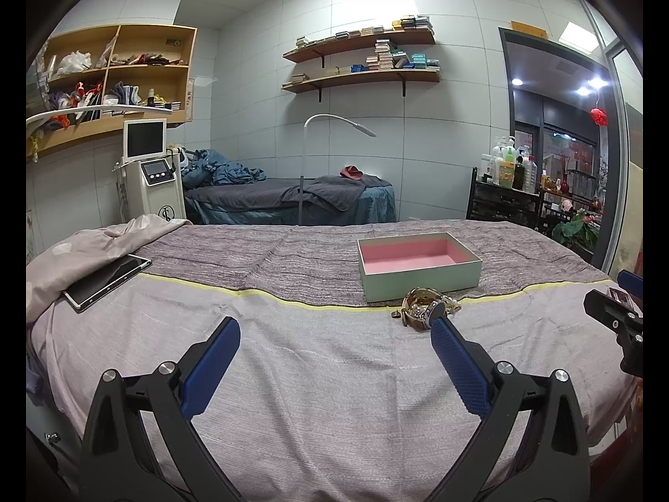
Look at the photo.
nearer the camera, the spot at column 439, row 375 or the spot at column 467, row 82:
The spot at column 439, row 375.
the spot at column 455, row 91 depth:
1.142 m.
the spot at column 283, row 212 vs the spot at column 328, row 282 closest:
The spot at column 328, row 282.
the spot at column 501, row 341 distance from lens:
0.221 m.
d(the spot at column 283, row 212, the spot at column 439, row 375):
1.116 m.
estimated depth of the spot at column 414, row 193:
1.548 m.
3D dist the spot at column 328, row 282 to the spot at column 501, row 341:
0.297 m.
